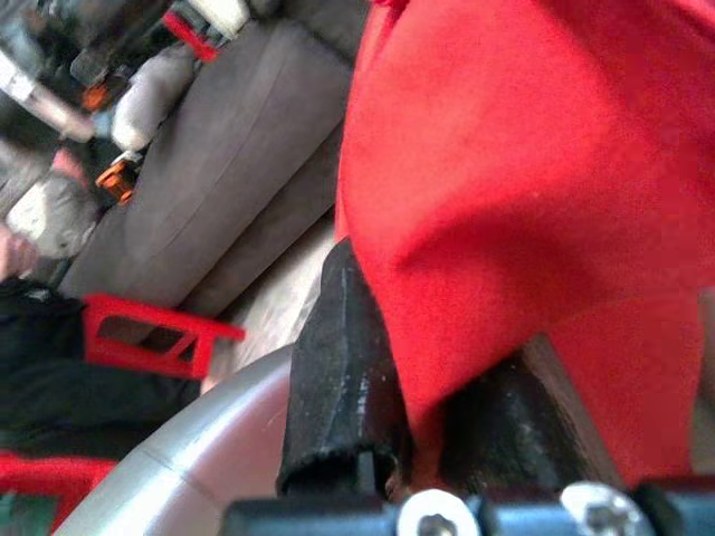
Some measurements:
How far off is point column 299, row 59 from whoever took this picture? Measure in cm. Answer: 78.8 cm
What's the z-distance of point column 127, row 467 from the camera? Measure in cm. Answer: 28.9 cm
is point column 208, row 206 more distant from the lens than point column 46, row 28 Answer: Yes
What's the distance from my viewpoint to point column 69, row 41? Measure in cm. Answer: 20.7 cm
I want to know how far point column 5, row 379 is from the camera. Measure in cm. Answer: 82.4 cm
